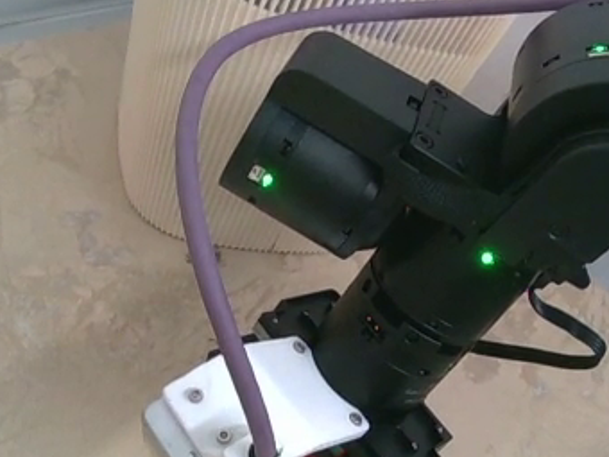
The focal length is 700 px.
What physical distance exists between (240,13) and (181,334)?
205 millimetres

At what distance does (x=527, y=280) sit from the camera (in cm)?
24.3

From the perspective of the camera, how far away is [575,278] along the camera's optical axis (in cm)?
24.4

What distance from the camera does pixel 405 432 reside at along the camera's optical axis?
29.7 cm

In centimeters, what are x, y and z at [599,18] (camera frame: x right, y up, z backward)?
(9.7, 6.9, -23.2)

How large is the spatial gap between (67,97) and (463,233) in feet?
1.43

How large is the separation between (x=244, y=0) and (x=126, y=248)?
202 mm

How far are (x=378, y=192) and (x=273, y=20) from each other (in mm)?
90

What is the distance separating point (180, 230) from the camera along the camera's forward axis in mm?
504

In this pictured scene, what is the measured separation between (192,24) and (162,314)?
18.7cm

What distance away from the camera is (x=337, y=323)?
29.1cm

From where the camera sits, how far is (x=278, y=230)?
0.52 meters

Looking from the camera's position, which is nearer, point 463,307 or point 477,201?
point 477,201

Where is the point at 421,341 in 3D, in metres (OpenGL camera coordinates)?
(0.045, -0.043, -0.266)

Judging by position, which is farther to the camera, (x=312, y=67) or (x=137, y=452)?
(x=137, y=452)

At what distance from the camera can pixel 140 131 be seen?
0.46 m

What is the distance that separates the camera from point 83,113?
56.9 cm

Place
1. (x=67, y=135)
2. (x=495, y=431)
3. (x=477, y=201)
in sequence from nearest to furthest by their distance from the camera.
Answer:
(x=477, y=201) < (x=495, y=431) < (x=67, y=135)

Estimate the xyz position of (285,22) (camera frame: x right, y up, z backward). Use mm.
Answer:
(-8, 85, -293)

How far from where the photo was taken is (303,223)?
0.26 m

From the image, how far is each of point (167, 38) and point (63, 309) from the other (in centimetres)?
17.8

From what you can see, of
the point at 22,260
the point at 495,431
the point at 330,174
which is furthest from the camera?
the point at 495,431

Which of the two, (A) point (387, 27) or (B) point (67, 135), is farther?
(B) point (67, 135)
